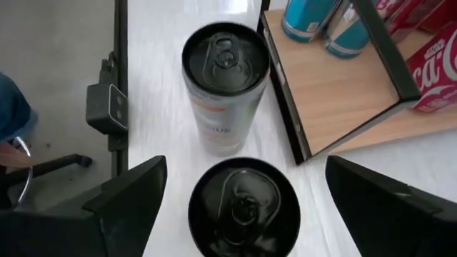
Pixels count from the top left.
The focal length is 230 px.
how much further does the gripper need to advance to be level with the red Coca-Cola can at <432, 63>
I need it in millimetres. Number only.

126

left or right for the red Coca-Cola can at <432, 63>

right

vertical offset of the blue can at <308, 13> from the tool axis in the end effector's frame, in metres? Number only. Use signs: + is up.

0.084

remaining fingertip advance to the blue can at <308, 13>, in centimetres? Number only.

17.3

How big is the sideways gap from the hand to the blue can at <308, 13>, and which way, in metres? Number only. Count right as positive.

0.074

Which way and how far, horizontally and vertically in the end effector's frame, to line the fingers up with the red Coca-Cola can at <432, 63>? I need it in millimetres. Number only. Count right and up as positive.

(180, 37)

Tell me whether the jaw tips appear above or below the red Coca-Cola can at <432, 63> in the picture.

below

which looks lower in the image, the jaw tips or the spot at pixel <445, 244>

the spot at pixel <445, 244>

